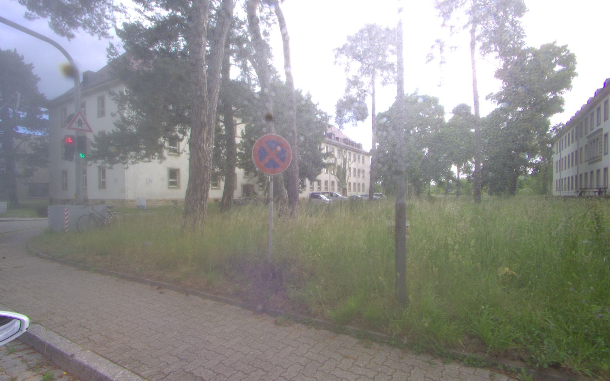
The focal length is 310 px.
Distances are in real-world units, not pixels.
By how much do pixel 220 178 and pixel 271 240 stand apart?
9080mm

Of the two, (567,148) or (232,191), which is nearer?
(232,191)

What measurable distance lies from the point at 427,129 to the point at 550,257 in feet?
178

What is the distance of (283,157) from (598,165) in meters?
46.9

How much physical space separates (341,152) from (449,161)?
3109 centimetres

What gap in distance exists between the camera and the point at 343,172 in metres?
70.9

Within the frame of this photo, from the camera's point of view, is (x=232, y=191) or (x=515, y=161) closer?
(x=232, y=191)

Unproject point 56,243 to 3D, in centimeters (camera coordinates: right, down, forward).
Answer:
(-648, 118, 813)

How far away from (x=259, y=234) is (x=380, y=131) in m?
46.6

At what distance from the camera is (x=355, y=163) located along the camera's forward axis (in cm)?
7706

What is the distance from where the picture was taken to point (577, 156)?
46166mm

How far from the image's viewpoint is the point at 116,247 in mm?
6679

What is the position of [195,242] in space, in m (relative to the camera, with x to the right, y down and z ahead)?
(-2.09, 0.85, 5.95)

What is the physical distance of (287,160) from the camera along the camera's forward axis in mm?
4703

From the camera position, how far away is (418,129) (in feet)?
172

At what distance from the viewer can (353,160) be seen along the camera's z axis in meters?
76.0

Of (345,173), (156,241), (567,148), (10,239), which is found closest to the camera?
(156,241)

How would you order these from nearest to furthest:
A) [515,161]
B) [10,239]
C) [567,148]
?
[10,239] → [515,161] → [567,148]

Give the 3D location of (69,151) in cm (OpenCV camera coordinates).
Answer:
(-2702, -488, 3576)

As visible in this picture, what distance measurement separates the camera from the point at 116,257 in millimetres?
6438

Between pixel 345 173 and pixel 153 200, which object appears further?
pixel 345 173

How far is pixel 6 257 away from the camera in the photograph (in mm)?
7267

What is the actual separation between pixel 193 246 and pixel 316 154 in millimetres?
24971
